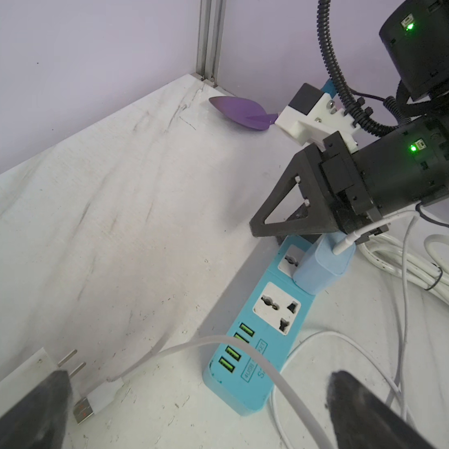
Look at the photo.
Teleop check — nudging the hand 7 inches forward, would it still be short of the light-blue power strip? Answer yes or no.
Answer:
no
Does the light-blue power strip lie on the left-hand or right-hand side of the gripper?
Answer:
right
